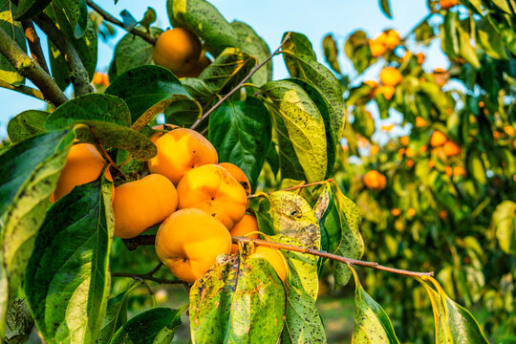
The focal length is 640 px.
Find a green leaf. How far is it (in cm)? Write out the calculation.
Location: (348, 233)
Edges: (335, 183), (347, 282)
Apparent size = sqrt((347 - 335)^2 + (282 - 183)^2) = 100 px
Physical size: about 11.3 cm
Distance = focal length * physical size / apparent size = 640 * 11.3 / 100 = 72.3 cm
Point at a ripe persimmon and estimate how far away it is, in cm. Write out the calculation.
Location: (191, 243)
Edges: (159, 257), (225, 227)
Apparent size = sqrt((225 - 159)^2 + (257 - 227)^2) = 72 px
Physical size: about 6.5 cm
Distance = focal length * physical size / apparent size = 640 * 6.5 / 72 = 57.8 cm
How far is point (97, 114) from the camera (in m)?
0.55
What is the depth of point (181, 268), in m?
0.59
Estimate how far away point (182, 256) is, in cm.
58.2
